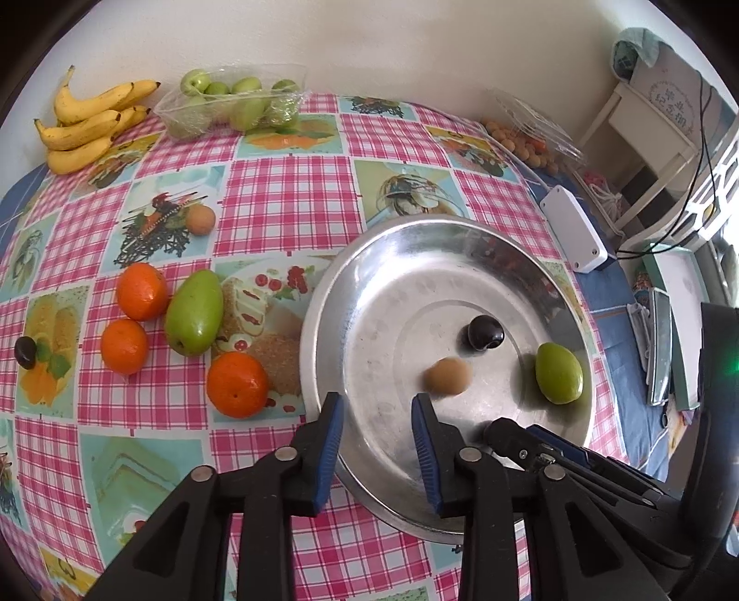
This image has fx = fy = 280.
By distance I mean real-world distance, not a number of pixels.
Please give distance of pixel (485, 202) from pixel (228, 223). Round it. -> 11in
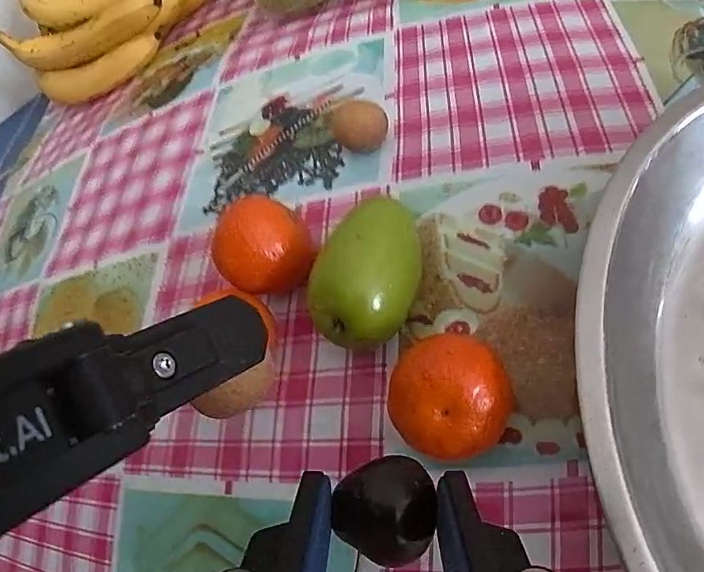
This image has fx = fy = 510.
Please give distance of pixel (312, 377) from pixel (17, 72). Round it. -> 25in
